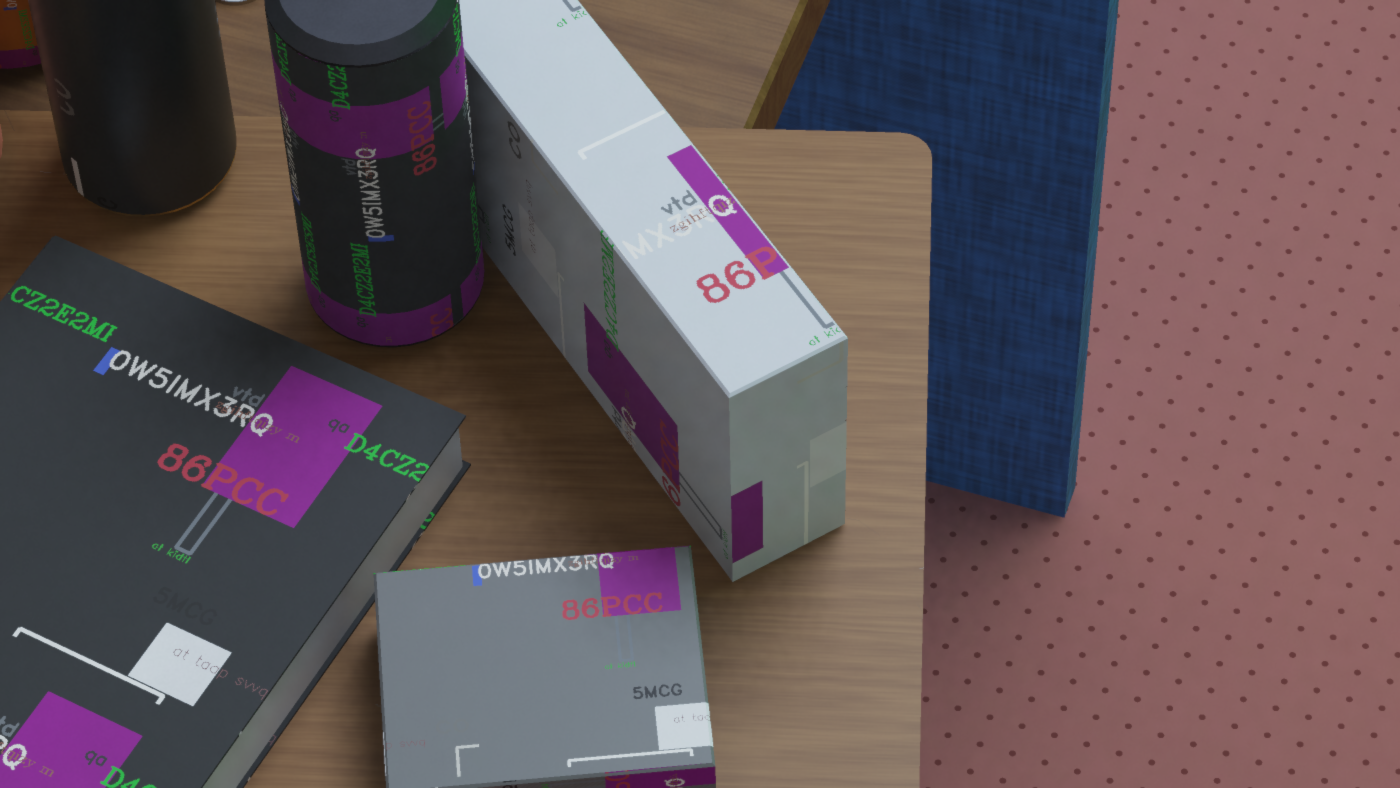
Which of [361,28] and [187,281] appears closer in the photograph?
[361,28]

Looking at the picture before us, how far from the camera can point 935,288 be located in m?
2.129

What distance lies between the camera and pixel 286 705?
3.946 ft

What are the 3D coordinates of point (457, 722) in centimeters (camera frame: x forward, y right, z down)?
(117.2, -6.5, 8.8)

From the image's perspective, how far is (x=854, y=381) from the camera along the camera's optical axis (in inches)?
50.09

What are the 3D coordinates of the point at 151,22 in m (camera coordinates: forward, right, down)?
(1.243, -0.156, -0.106)

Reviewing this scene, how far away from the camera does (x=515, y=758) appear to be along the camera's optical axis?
1165 mm

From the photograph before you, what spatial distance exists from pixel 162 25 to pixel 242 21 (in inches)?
4.61

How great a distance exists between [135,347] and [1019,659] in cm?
100.4

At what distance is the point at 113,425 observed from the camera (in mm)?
1237

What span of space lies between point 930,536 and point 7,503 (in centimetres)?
106.5

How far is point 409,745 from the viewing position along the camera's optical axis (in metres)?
1.168

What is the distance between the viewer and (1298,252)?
2.345 metres

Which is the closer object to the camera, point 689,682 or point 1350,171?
point 689,682

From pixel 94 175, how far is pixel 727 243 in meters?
0.218

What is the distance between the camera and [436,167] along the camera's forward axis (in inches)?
48.11

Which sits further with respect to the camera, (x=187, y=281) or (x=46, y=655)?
(x=187, y=281)

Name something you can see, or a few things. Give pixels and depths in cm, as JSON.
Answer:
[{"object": "can", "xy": [380, 163], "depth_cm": 121.0}]
